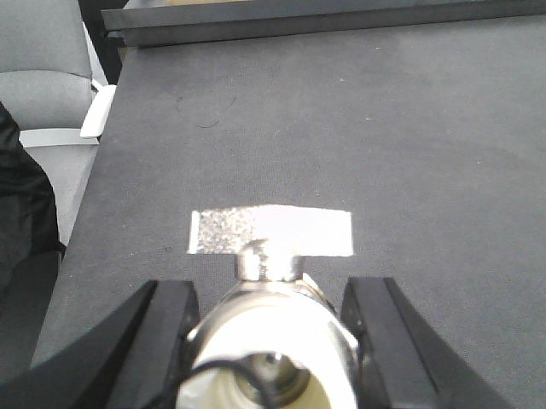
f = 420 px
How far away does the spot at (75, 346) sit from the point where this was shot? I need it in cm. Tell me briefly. The spot at (75, 346) sits 8.4 centimeters from the camera.
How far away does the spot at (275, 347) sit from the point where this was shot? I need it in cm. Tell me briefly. The spot at (275, 347) sits 9.0 centimeters from the camera.
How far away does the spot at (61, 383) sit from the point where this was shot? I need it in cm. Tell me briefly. The spot at (61, 383) sits 7.1 centimeters from the camera.
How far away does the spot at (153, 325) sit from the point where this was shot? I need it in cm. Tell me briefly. The spot at (153, 325) sits 9.5 centimeters from the camera.
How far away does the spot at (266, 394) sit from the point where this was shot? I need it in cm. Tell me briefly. The spot at (266, 394) sits 10.7 centimeters from the camera.
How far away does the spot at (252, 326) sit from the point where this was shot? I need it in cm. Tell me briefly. The spot at (252, 326) sits 9.4 centimeters from the camera.
